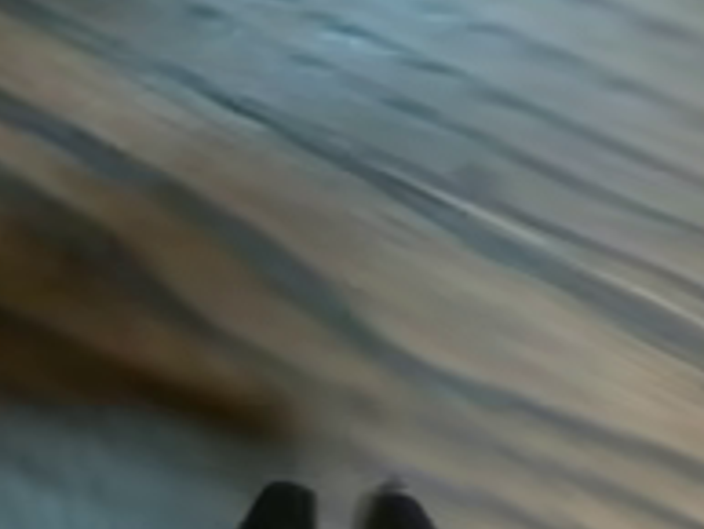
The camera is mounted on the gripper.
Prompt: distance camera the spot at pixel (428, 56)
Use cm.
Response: ~9.8 cm.

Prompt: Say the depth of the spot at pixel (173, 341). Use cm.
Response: ~10.2 cm.

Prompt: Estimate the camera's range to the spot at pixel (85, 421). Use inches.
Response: ~4.1 in.

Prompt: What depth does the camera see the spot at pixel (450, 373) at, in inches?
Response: ~4.4 in.

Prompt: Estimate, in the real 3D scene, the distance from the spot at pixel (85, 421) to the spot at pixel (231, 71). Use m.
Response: ~0.033 m.

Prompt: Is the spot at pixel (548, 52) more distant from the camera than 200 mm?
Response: Nope.

